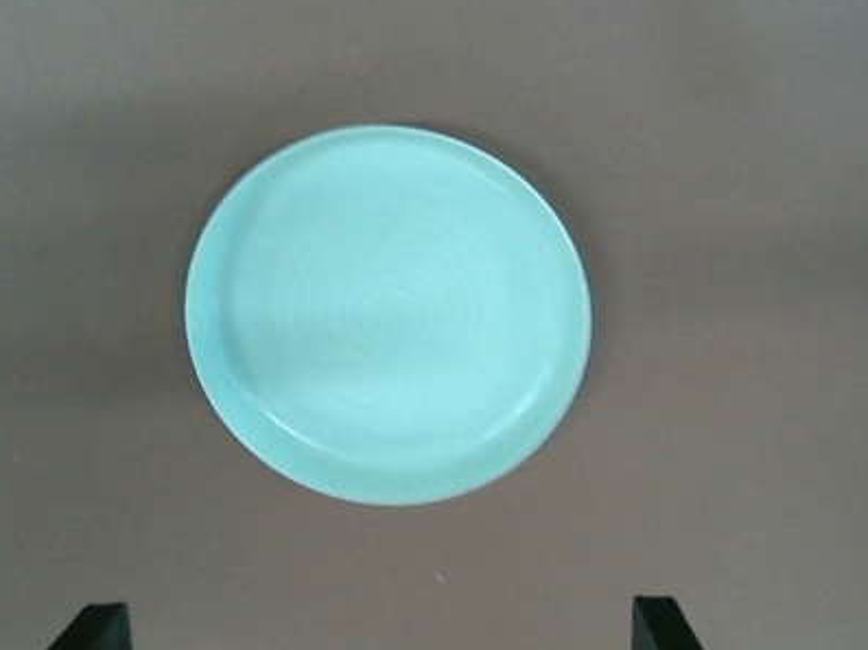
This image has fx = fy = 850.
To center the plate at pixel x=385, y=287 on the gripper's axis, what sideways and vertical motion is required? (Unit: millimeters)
15mm to the left, 46mm up
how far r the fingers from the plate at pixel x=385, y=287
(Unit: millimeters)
242mm
